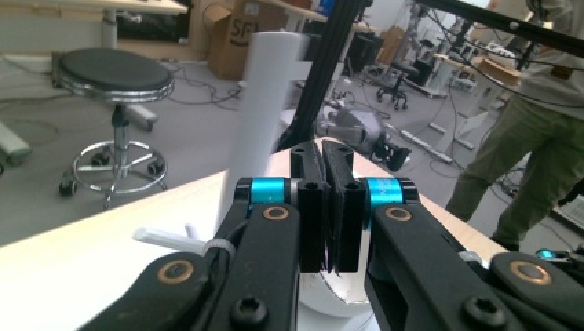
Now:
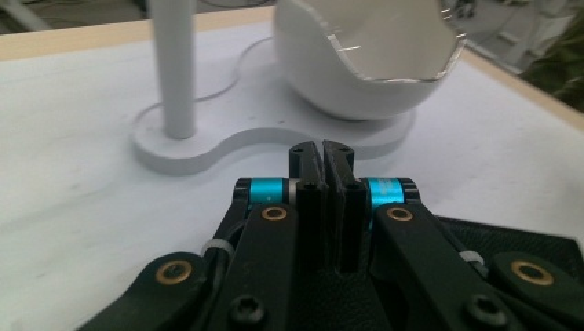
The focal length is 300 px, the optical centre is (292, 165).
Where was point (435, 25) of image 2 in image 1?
hidden
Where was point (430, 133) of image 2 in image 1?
hidden
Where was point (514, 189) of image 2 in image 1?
out of view
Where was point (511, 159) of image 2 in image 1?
hidden
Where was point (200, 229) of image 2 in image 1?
out of view
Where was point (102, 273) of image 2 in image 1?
out of view
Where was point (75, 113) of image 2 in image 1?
out of view
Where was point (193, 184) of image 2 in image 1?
out of view
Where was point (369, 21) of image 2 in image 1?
hidden
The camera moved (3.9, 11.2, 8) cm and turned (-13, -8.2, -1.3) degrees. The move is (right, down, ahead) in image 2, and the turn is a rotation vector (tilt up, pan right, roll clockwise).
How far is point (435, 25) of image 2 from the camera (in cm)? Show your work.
Same point in image 1: hidden, so can't triangulate
Depth ≈ 22.9 cm
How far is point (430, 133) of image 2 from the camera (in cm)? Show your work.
Same point in image 1: hidden, so can't triangulate
Depth ≈ 28.5 cm
